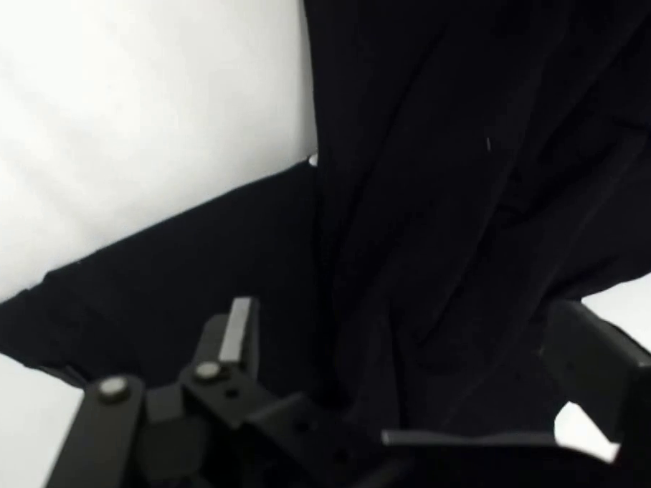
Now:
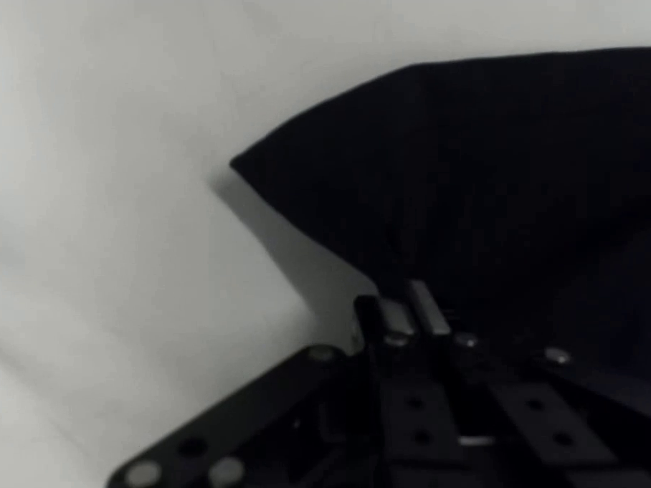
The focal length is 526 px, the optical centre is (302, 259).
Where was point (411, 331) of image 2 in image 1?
on the gripper
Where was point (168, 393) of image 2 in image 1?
out of view
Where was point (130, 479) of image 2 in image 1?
on the gripper
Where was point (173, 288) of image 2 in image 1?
out of view
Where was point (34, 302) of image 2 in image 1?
out of view
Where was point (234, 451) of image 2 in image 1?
on the gripper
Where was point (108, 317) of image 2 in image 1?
out of view
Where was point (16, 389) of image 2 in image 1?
out of view
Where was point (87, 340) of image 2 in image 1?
out of view
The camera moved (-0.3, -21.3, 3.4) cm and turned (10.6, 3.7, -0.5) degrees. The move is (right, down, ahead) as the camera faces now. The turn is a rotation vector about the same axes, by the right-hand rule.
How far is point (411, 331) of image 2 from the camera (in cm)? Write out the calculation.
Match in image 1: it moves with the camera, so can't triangulate
Depth ≈ 13.4 cm
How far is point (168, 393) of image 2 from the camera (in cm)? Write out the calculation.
Match in image 1: out of view, so can't triangulate
Depth ≈ 19.0 cm
